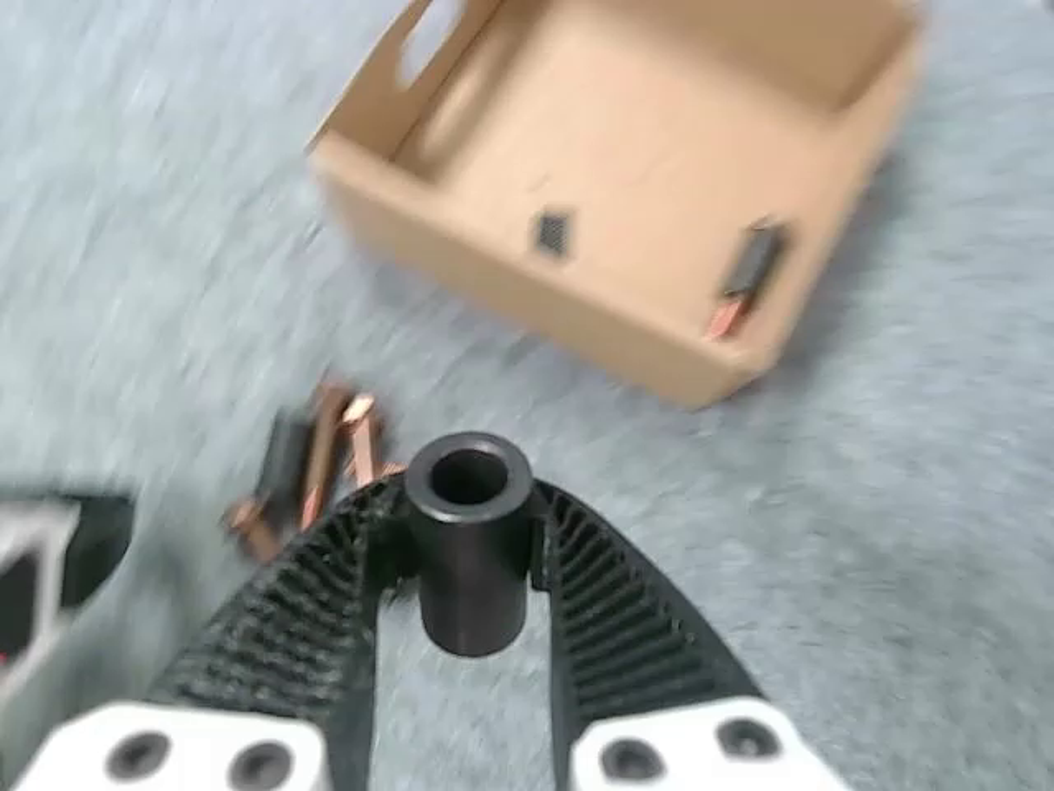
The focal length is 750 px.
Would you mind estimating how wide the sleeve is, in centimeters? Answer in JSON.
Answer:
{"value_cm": 2.0}
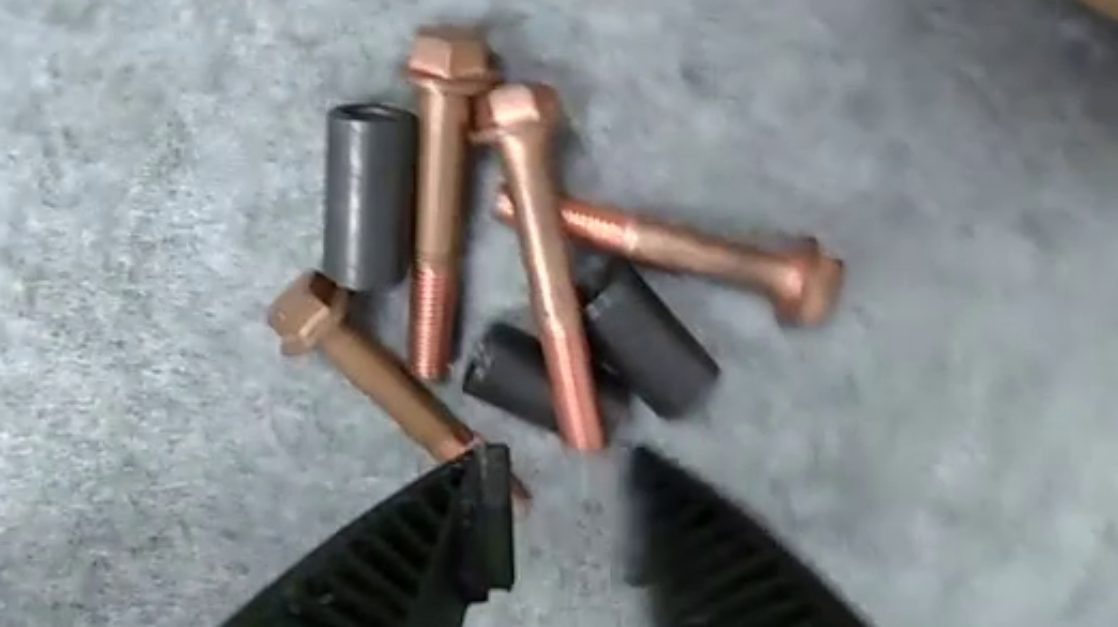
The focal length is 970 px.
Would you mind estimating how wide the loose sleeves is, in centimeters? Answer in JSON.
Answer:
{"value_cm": 1.7}
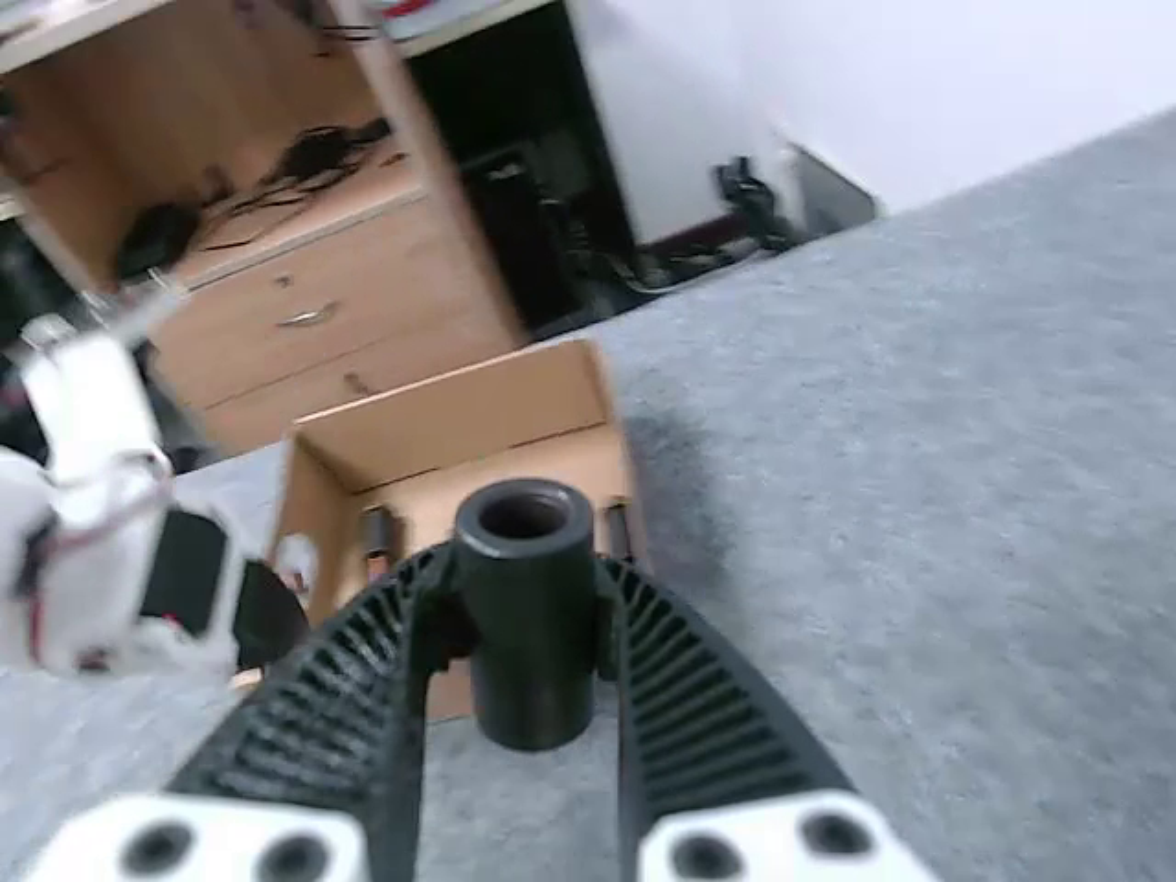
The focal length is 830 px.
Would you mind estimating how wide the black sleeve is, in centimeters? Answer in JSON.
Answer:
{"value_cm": 1.8}
